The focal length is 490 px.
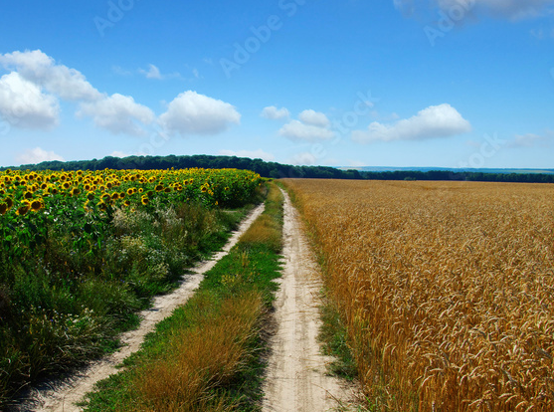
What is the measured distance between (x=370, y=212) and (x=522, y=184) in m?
73.2

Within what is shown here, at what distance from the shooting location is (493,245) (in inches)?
439

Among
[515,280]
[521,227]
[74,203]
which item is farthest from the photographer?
[521,227]

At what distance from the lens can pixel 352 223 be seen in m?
15.6

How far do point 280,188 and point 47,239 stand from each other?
179 feet

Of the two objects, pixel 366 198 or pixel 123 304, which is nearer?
pixel 123 304

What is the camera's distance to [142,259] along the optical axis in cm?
1057

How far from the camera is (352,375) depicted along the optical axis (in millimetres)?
6257

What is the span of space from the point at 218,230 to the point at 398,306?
11.6 metres

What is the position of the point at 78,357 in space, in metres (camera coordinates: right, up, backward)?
(-2.64, -2.02, -6.09)

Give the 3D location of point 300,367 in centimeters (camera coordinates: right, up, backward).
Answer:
(28, -212, -642)

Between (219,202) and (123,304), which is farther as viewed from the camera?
(219,202)

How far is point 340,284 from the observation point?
8911 mm

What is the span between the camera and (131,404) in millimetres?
4596

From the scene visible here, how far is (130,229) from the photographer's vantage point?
1239 cm

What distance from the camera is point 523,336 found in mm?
4930

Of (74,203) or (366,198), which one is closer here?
(74,203)

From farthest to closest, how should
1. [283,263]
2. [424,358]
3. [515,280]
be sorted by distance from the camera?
[283,263], [515,280], [424,358]

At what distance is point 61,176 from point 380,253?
955cm

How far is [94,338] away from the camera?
6.76 m

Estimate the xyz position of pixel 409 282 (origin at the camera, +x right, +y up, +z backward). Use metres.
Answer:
(1.93, -1.15, -7.60)

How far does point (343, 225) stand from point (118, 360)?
33.9 feet

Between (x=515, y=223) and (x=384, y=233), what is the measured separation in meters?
6.37
